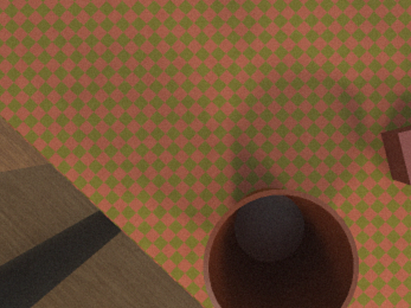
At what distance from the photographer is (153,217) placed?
35.5 cm

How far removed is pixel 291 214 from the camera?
342 millimetres

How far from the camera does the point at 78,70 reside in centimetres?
35.3

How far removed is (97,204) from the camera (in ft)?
1.17
